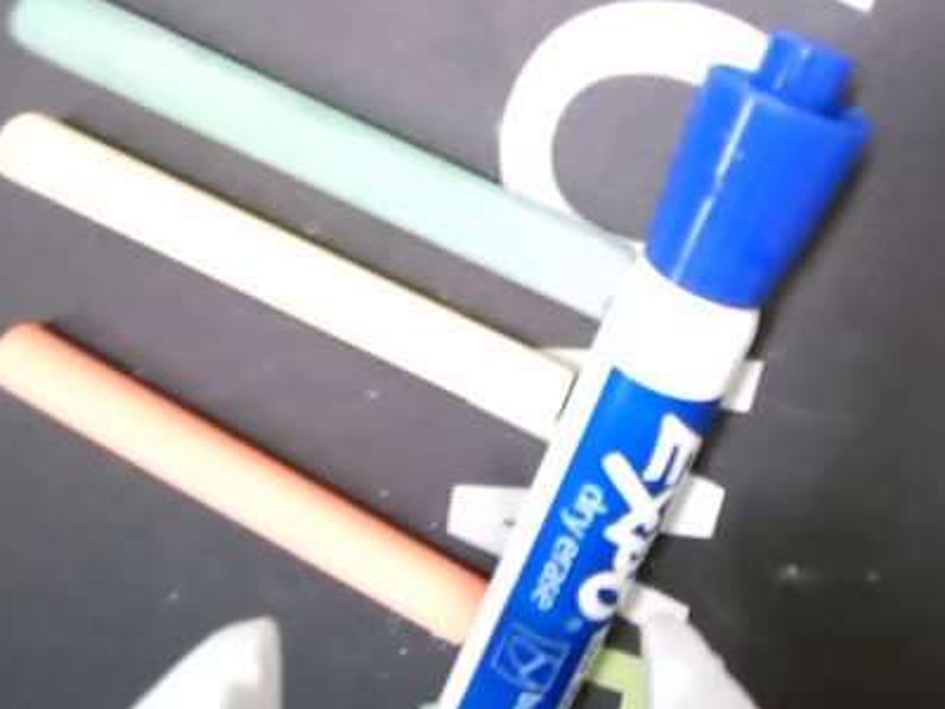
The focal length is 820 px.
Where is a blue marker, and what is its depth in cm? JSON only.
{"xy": [768, 145], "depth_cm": 8.1}
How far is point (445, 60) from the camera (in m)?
0.100
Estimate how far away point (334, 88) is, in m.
0.104
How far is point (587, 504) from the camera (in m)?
0.099
